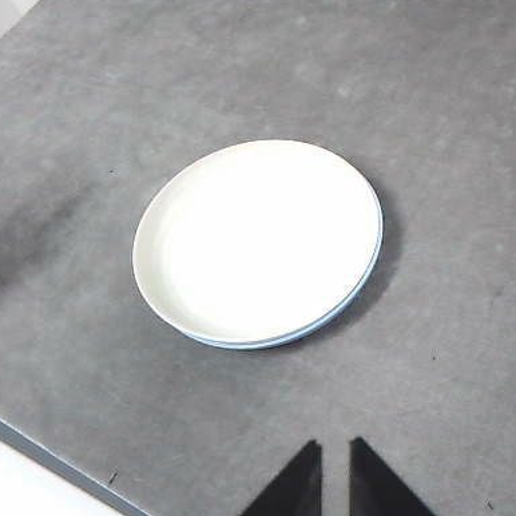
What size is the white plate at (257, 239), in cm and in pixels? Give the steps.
Actual size ~ 19.6 cm
Edges: (174, 327), (343, 158)
Size in pixels = sqrt((343 - 174)**2 + (327 - 158)**2) = 239 px
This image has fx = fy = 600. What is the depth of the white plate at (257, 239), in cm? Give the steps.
Depth = focal length * actual size / size in pixels = 600 * 19.6 / 239 = 49.2 cm
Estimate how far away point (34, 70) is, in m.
0.736
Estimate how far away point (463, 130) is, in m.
0.536
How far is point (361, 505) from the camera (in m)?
0.098
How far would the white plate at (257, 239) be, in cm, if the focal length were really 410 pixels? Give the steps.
Depth = focal length * actual size / size in pixels = 410 * 19.6 / 239 = 33.6 cm
